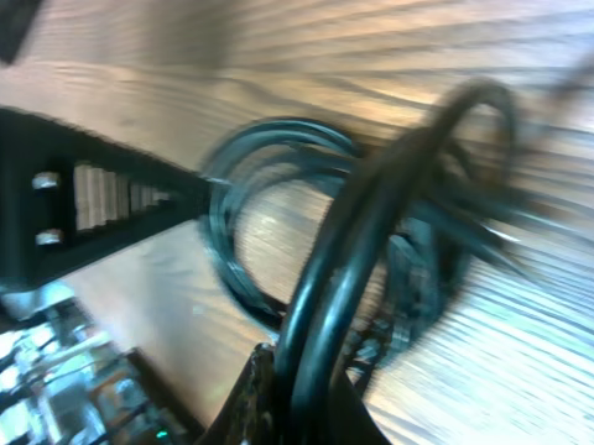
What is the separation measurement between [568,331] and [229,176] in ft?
0.622

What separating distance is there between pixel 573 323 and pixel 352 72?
126 millimetres

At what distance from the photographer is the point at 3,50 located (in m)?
0.159

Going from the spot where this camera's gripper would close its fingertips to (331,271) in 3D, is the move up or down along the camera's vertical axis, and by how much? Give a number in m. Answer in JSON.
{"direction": "up", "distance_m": 0.026}

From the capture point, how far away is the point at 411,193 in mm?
72

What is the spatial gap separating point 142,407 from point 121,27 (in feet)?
1.289

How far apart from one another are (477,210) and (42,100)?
586mm

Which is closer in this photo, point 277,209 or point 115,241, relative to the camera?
point 115,241

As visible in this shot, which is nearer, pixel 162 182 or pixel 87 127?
pixel 162 182

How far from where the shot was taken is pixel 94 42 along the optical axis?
1.177ft

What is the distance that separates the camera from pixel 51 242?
154 millimetres

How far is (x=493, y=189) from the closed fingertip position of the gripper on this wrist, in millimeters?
93

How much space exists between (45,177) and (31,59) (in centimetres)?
49.3

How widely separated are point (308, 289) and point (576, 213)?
0.102 m

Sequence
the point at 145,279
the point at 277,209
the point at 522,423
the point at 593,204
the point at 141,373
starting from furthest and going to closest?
the point at 141,373 → the point at 145,279 → the point at 277,209 → the point at 522,423 → the point at 593,204

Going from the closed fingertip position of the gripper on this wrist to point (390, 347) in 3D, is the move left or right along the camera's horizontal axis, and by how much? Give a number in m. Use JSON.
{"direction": "right", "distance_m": 0.040}

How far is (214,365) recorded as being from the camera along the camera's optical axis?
14.41 inches

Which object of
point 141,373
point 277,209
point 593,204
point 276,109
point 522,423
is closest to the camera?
point 593,204

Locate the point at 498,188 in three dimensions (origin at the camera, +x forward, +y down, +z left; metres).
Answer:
(0.138, -0.012, -0.071)

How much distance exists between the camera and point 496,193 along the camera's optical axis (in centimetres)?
13.9

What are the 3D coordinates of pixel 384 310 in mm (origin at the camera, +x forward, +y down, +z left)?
(175, 39, -38)

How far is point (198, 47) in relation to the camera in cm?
24.5

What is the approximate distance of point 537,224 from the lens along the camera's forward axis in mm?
132

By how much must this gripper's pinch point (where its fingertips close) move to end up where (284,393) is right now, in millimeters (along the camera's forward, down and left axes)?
(-26, -5, 5)

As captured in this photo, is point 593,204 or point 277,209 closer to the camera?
point 593,204

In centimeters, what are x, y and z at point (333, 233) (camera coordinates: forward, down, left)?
(7.0, 0.2, -0.6)

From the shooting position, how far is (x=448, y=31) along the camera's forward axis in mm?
135
